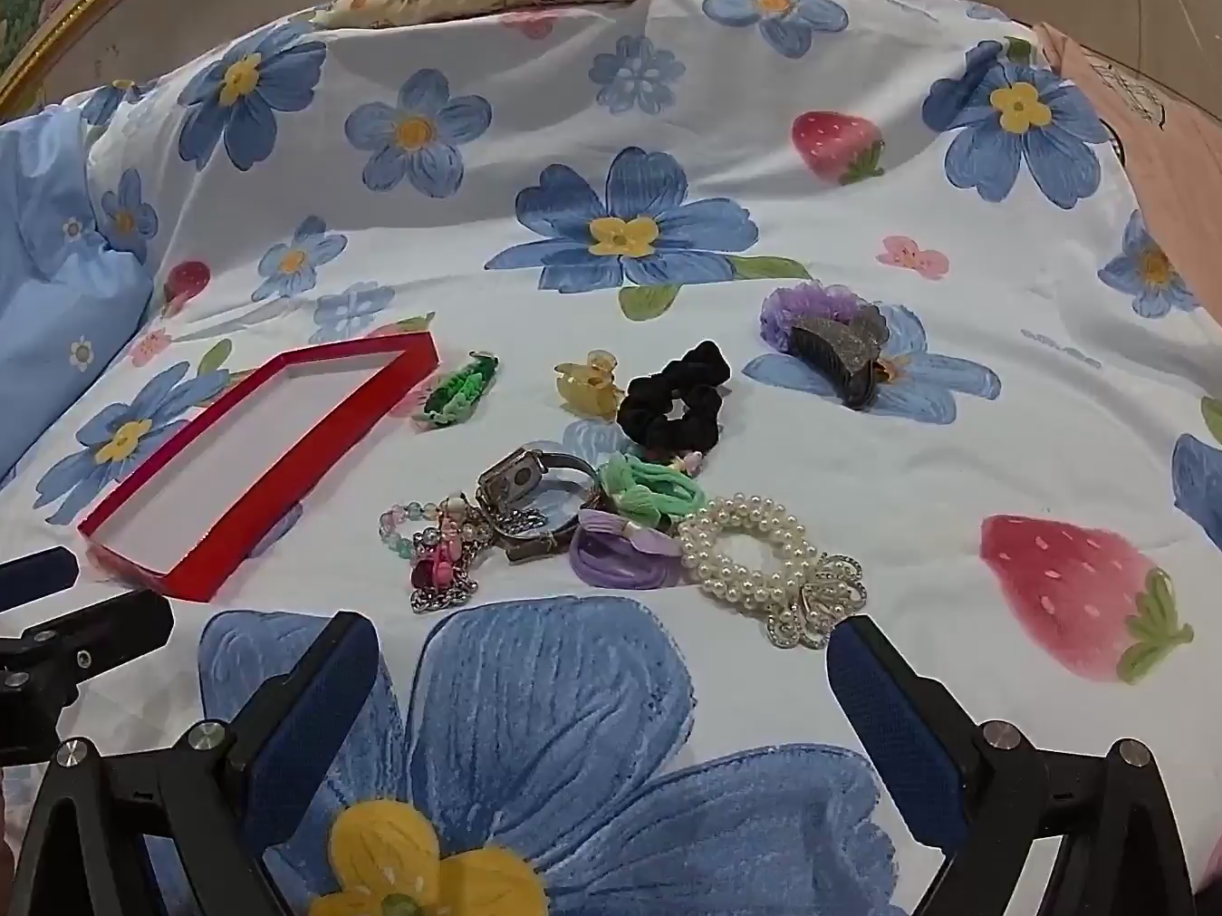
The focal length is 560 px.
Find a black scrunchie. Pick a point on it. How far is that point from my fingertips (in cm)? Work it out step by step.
Where the fingertips would meet: at (603, 612), depth ≈ 12.9 cm
Black scrunchie: at (695, 378), depth ≈ 31.7 cm
Forward = object depth - fingertip depth = 31.7 - 12.9 = 18.8 cm
Right of the fingertips ≈ 5.5 cm
Down from the fingertips ≈ -8.3 cm
Distance = √(forward² + right² + down²) = √(18.8² + 5.5² + (-8.3)²) = 21.3 cm
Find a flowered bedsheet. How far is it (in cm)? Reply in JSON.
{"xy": [579, 799], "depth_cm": 14.5}
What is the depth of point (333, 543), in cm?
27.8
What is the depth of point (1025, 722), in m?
0.14
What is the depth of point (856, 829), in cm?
12.5
